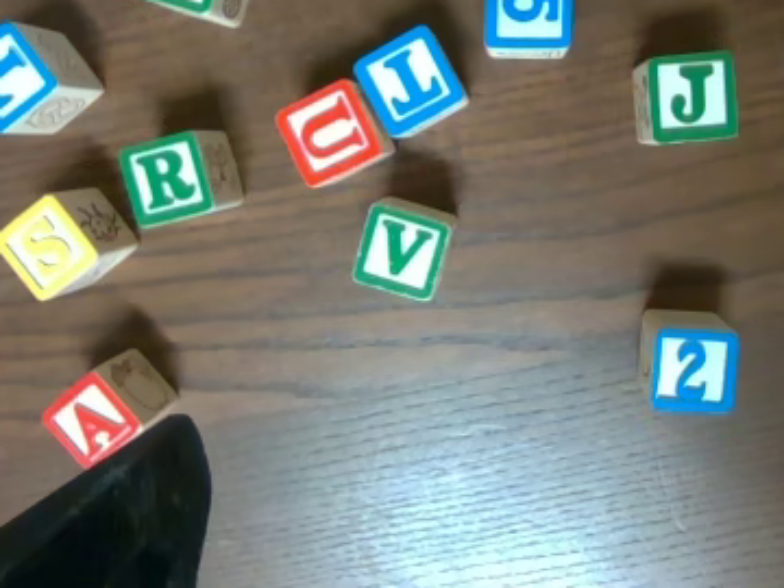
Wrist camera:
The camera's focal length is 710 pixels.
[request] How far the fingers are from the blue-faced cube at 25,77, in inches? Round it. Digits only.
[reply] 10
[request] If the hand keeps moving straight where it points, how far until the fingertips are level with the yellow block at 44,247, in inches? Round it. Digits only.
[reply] 6
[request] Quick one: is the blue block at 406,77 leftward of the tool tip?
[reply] yes
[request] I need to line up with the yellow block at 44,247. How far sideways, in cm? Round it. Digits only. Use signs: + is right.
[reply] -16
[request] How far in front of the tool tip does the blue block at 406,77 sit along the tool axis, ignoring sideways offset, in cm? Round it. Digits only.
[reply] 17
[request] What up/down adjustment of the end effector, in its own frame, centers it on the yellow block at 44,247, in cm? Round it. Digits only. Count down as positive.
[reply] 5
